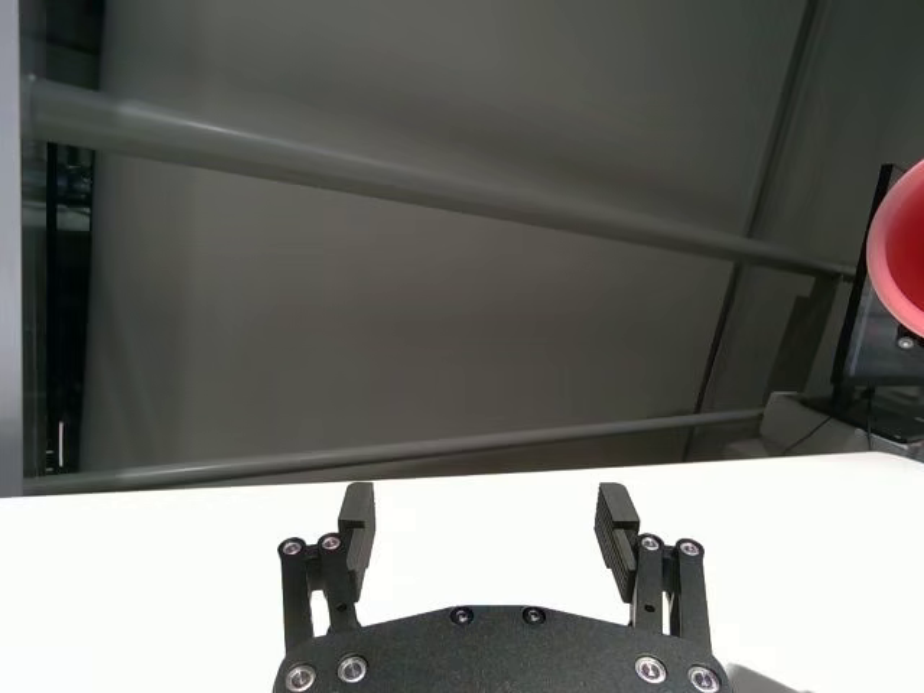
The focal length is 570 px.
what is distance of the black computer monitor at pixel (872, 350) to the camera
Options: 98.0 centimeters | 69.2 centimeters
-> 98.0 centimeters
